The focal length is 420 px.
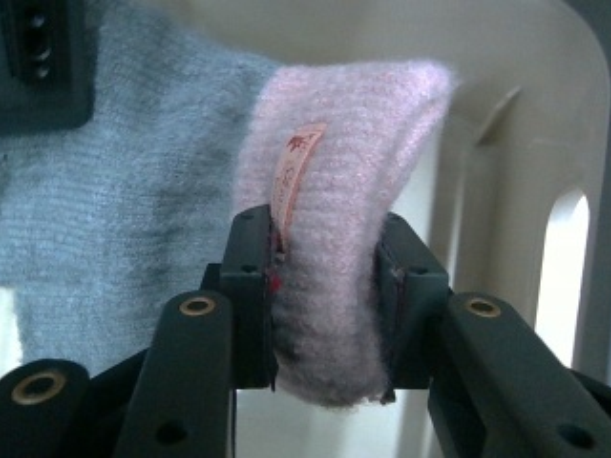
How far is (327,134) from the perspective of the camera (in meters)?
0.096

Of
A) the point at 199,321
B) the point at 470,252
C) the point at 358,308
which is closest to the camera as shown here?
the point at 199,321

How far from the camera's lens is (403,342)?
75mm

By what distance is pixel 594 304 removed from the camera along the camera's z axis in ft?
0.306

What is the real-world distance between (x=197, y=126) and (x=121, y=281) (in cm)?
4.7

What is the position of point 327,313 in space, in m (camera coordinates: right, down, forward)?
(0.004, 0.017, 0.084)

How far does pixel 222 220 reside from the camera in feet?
0.373

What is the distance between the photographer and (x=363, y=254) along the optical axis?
8.5cm

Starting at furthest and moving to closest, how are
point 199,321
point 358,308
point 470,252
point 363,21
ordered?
point 363,21 > point 470,252 > point 358,308 > point 199,321

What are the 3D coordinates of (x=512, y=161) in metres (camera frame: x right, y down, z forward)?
(0.083, -0.027, 0.172)

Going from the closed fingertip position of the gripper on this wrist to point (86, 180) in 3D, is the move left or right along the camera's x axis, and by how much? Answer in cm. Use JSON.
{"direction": "left", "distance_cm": 5.6}

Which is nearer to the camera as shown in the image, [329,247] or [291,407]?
[329,247]

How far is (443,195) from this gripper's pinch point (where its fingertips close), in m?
0.086

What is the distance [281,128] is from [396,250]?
0.046 m

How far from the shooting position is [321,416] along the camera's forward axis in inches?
6.95

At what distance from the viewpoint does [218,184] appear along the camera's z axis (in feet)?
0.379

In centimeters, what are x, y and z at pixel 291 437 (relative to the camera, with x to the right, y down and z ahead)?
(-0.6, 9.0, 17.8)

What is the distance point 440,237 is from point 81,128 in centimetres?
13.7

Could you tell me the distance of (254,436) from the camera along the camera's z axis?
18.1 cm

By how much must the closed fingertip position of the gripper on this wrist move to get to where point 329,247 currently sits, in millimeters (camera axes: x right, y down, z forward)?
(3, -4, -28)

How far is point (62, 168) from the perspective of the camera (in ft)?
0.326

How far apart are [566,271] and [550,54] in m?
0.088

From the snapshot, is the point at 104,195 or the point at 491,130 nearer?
the point at 104,195

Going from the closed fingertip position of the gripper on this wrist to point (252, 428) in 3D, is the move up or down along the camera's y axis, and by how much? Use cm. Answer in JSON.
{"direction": "down", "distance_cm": 8.1}

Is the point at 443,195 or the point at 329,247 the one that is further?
the point at 443,195

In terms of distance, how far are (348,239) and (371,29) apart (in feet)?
0.482

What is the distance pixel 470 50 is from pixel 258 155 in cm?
12.6
